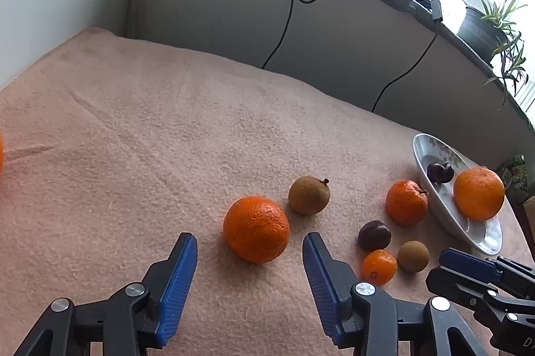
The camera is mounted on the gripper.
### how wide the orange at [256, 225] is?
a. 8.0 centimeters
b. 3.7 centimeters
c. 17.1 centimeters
b

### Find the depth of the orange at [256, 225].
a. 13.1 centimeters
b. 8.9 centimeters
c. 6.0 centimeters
a

